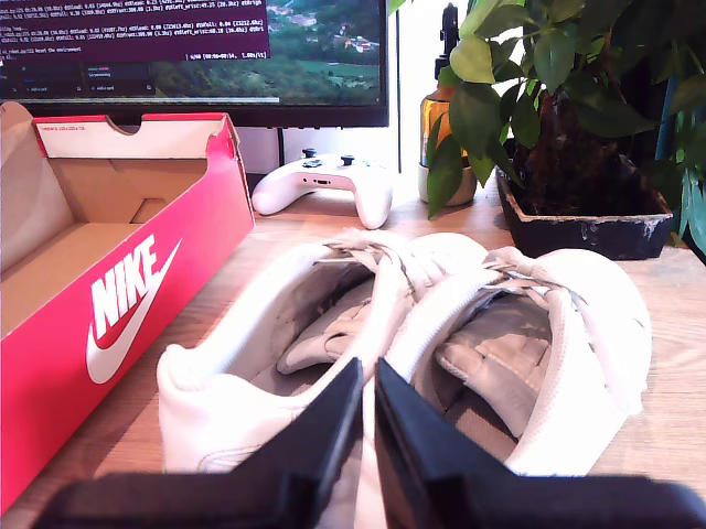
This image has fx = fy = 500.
Question: Distance from camera: which is greater, the spot at <211, 306> or the spot at <40, 86>?
Answer: the spot at <40, 86>

